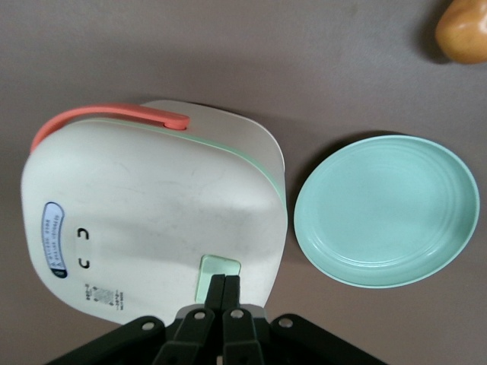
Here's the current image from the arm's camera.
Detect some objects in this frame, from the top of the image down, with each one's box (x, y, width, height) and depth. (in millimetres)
- orange-yellow fruit: [435, 0, 52, 64], 237 mm
- white lunch box: [21, 100, 266, 224], 179 mm
- mint green plate: [294, 135, 185, 153], 345 mm

